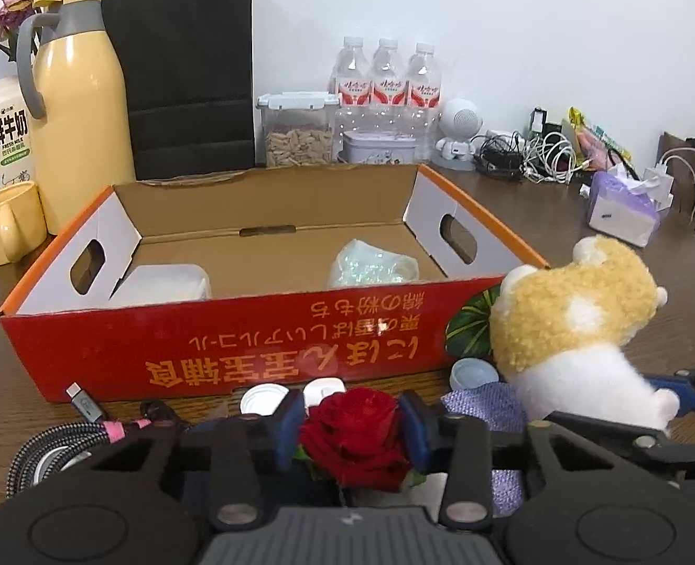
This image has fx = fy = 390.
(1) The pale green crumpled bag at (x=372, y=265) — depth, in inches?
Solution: approximately 9.4 in
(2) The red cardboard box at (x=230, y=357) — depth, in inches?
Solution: approximately 7.8 in
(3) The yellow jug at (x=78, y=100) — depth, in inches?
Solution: approximately 13.2 in
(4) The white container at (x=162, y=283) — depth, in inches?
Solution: approximately 9.5 in
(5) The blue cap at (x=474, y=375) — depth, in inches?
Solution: approximately 8.9 in
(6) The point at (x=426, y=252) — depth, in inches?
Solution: approximately 14.9 in
